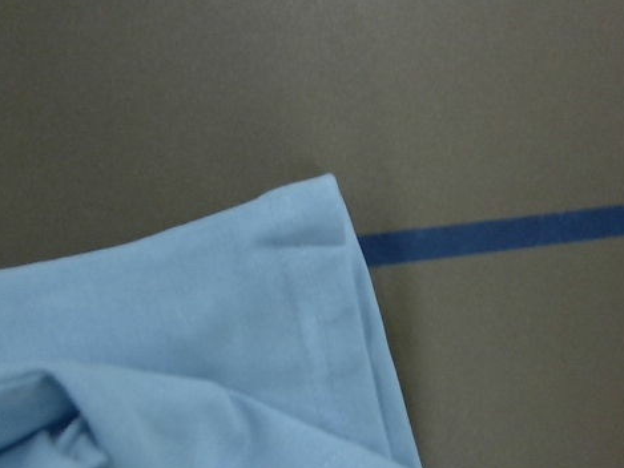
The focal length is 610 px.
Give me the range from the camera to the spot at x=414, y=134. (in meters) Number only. 0.191
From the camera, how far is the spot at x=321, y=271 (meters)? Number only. 0.177
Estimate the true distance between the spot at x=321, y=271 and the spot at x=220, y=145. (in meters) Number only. 0.048
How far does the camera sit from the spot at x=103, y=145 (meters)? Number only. 0.177
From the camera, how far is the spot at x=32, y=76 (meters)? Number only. 0.174
